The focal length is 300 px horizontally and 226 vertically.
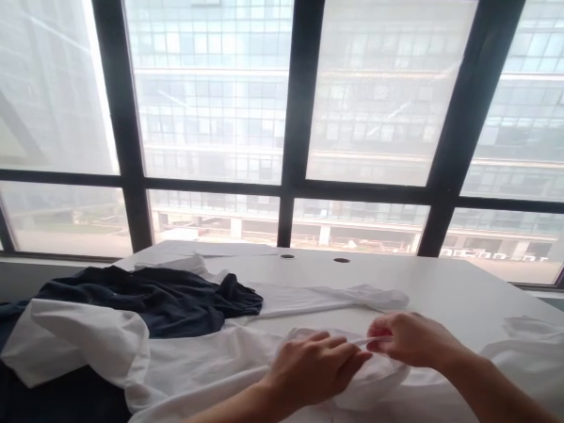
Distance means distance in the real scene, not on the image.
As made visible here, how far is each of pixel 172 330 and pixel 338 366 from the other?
0.347 m

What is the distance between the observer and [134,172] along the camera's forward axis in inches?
66.51

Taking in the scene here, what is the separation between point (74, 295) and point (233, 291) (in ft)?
1.048

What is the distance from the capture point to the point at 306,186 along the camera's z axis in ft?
5.233

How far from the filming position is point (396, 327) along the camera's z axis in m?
0.330

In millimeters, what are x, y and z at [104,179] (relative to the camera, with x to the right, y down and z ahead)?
(-921, -202, 1705)

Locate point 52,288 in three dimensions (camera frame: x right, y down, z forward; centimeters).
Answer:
(-50.8, 22.8, 65.8)

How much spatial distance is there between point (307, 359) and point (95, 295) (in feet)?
1.690

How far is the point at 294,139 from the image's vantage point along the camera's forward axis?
157.8cm

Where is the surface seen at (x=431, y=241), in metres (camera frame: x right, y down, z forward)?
(0.826, 0.215, 1.615)

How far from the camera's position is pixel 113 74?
1.571m

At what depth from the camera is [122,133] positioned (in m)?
1.640

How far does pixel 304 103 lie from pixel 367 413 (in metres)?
1.578

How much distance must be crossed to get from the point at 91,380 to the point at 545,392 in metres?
0.604

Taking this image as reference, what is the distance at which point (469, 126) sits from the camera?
1.508 m

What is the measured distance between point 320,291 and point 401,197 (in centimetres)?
106.9

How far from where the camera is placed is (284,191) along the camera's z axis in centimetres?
162.1

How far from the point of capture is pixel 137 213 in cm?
177.9
